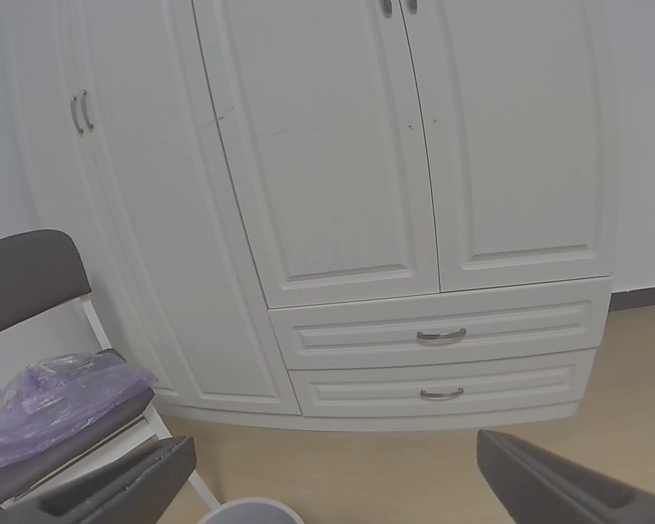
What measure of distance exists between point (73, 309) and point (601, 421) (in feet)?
6.263

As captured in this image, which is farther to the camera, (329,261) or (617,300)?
(617,300)

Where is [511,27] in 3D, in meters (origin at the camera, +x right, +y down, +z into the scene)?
(0.324, -0.425, 0.430)

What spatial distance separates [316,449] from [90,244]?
916mm

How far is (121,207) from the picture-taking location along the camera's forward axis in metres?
0.729

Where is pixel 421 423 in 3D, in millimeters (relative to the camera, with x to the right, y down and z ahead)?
(264, 448, 774)

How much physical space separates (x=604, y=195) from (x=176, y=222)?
94.4 cm

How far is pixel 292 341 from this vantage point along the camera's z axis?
2.468ft

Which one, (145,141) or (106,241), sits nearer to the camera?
(145,141)

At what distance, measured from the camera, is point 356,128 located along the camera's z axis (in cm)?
55.7

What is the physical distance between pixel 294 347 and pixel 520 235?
57.8 cm

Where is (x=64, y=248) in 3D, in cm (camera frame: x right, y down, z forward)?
(-67.5, -4.5, 64.9)

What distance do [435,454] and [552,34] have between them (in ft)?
3.216

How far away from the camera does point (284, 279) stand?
699 millimetres

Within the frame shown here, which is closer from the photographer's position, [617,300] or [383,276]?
[383,276]

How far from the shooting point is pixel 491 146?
514 mm

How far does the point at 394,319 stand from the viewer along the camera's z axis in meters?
0.669

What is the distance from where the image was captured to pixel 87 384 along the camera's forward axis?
49.0cm

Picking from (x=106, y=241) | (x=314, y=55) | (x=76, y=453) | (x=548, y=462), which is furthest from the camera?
(x=106, y=241)

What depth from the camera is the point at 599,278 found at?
533 millimetres

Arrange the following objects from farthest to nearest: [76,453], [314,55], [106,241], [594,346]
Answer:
[106,241]
[594,346]
[314,55]
[76,453]

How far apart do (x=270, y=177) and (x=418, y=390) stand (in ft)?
2.033

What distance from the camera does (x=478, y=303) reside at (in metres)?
0.614
